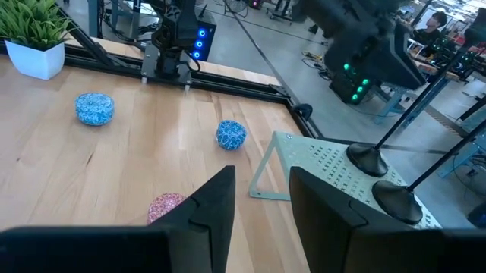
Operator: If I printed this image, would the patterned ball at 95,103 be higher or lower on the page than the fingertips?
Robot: Higher
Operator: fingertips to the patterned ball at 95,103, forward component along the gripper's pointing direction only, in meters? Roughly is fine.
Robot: 0.33 metres
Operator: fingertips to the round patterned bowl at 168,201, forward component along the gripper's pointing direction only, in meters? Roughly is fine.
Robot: 0.18 metres
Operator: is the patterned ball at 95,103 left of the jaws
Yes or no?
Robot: Yes
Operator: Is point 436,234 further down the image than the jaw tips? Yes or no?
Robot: Yes
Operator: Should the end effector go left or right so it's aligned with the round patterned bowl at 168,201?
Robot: Left
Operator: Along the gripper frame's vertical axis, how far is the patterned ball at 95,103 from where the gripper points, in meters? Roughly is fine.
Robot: Down by 0.05 metres
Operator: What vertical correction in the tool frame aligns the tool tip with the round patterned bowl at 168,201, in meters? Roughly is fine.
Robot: Down by 0.15 metres
